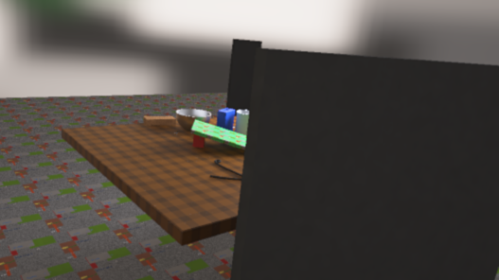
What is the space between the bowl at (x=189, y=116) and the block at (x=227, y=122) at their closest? approx. 2 centimetres
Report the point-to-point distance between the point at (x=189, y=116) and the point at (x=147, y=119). approx. 16 centimetres
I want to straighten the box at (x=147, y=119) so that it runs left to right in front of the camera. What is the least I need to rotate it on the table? approx. 29 degrees
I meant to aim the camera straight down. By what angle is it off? approx. 75 degrees
